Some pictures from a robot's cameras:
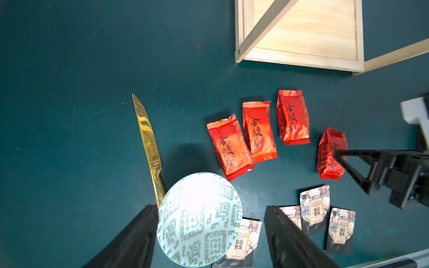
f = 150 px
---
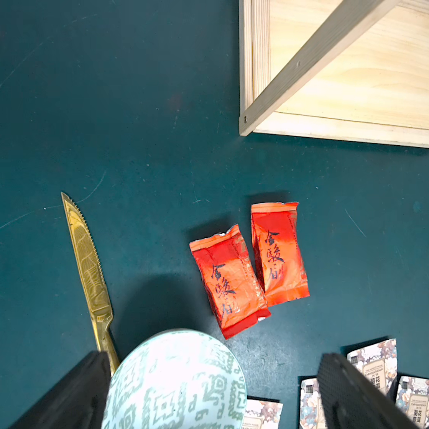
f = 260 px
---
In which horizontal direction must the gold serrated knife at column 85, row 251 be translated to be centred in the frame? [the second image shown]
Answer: Right
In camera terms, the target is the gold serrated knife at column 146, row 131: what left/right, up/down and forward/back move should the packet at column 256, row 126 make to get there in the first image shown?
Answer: Left: 184 mm / down: 9 mm / back: 27 mm
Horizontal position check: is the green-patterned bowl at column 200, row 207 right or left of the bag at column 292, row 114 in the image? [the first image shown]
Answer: Left
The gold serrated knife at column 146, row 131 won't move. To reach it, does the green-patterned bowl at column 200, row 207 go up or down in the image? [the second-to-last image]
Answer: Up
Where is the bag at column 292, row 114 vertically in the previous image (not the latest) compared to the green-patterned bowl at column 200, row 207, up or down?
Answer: Up
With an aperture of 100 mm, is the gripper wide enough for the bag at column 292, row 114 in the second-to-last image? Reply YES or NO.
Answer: YES
